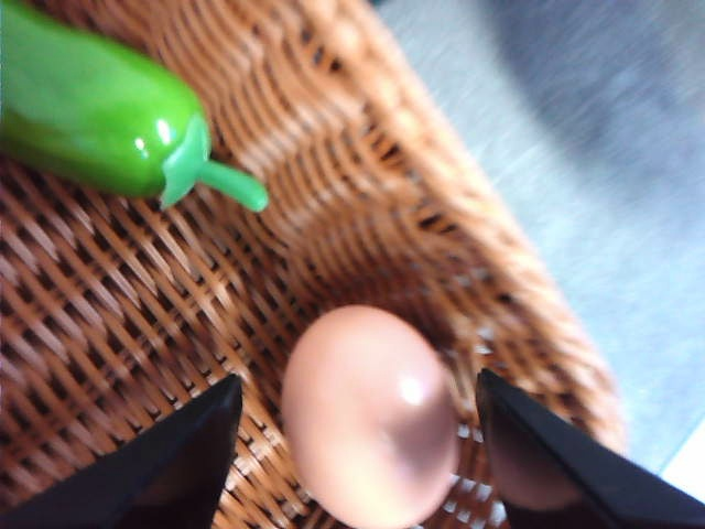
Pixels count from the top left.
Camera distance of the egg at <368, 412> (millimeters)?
Maybe 115mm.

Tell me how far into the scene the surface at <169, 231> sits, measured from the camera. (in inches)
Depth: 5.4in.

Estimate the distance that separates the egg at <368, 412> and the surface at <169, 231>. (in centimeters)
They're about 7.2cm apart.

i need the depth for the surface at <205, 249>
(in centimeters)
That's 13.9cm.

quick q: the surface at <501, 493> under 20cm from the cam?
Yes

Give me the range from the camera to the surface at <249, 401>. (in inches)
Close to 5.6in.

